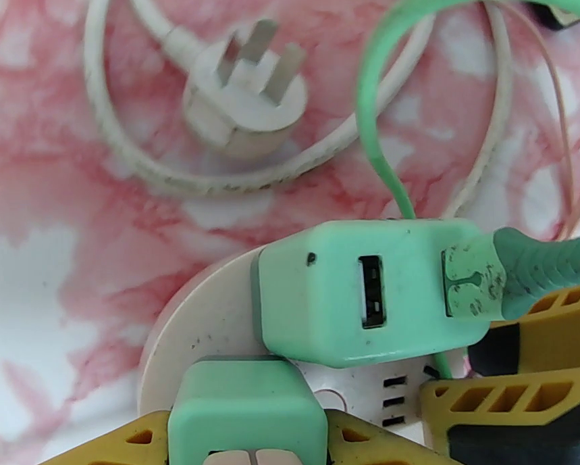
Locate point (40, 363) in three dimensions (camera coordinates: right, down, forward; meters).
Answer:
(-0.083, 0.046, 0.134)

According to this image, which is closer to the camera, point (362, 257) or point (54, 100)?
point (362, 257)

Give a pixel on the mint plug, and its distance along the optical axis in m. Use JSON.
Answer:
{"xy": [244, 407], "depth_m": 0.066}

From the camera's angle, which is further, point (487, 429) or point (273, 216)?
point (273, 216)

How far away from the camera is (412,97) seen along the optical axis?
0.165m

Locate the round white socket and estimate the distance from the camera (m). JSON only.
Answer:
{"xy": [201, 319], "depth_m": 0.106}

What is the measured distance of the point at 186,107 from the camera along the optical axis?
0.131 metres

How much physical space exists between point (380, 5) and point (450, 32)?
3.3 centimetres

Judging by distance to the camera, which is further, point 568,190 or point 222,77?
point 568,190

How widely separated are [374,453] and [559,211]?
162mm

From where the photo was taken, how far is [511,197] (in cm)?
17.6

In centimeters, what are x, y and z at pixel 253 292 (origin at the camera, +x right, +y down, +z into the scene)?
(-0.8, 1.4, 10.7)

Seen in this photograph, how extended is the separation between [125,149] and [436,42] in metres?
0.128

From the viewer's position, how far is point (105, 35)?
0.138 metres

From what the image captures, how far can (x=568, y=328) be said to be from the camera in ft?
0.370

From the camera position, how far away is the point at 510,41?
17.8 centimetres

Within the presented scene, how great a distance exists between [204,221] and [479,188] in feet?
0.355

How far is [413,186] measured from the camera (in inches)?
6.47

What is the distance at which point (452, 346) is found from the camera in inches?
3.16
